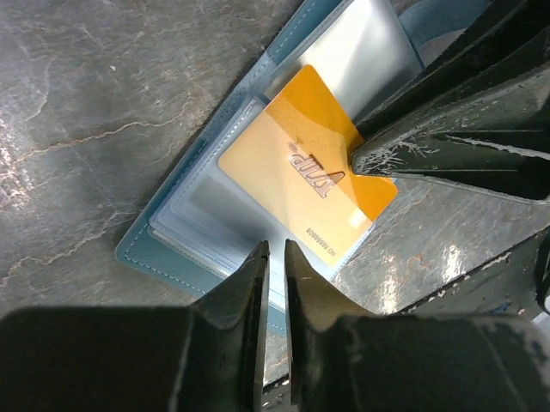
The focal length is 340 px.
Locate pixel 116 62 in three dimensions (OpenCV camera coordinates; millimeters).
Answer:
(-56, -50, 115)

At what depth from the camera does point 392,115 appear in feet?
0.482

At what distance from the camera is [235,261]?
151mm

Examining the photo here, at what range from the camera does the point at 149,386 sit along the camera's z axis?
29 millimetres

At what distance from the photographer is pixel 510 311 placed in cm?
32.4

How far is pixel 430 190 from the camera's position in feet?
0.724

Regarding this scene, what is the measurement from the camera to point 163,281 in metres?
0.146

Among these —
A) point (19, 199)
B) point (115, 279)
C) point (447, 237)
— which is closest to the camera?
point (19, 199)

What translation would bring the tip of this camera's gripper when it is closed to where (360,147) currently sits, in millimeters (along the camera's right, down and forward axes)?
(38, -46, 1)

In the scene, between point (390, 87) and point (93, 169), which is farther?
point (390, 87)

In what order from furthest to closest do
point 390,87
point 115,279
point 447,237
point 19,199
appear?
point 447,237
point 390,87
point 115,279
point 19,199

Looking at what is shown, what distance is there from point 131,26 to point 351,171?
106 millimetres

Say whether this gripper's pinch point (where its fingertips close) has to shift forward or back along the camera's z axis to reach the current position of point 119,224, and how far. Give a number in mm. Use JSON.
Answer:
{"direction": "back", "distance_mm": 18}

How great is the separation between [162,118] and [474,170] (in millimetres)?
131

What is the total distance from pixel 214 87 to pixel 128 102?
33 mm

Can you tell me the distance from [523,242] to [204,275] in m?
0.308

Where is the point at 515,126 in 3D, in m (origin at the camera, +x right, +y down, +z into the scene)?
(0.088, -0.030, 0.124)

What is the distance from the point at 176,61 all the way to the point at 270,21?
1.68 inches

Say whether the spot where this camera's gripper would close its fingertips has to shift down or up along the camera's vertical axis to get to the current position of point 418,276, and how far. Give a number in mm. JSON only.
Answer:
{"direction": "down", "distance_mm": 31}

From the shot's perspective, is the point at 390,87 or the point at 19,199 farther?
the point at 390,87

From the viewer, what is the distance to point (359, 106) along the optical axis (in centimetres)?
15.9

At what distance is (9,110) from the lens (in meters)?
0.105

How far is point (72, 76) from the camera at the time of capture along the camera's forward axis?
0.110 m

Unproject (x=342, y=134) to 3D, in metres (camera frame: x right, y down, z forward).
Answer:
(0.028, -0.032, 0.150)

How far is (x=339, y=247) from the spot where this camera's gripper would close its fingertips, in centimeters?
3.9
